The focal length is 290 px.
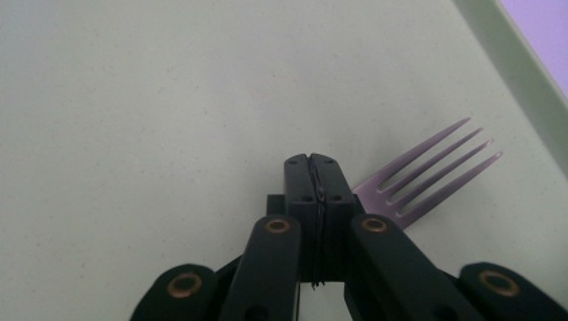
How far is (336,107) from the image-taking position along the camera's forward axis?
0.133m

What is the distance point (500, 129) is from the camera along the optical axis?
0.430 feet

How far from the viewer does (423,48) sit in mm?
142

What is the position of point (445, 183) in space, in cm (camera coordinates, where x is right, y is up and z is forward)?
(6.9, -1.0, 12.4)

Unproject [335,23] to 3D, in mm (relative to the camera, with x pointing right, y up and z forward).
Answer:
(26, 69, 145)

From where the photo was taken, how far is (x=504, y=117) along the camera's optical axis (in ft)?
0.435

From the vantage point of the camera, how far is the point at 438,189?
0.123 m

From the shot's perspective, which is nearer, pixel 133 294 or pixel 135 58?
pixel 133 294

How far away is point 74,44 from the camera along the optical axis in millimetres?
137

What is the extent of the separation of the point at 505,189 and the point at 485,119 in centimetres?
3.2

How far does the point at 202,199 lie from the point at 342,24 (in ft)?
0.354

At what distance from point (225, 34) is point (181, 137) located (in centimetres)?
5.6

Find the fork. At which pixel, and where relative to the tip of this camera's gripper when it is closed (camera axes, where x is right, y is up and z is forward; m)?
[378, 201], offset (0.025, -0.008, -0.009)

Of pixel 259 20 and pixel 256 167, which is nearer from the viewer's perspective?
pixel 256 167

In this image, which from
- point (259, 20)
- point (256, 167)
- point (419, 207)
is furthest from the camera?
point (259, 20)

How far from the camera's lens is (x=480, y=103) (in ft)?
0.441

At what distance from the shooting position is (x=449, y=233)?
0.353 ft

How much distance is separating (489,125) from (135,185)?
0.157 meters
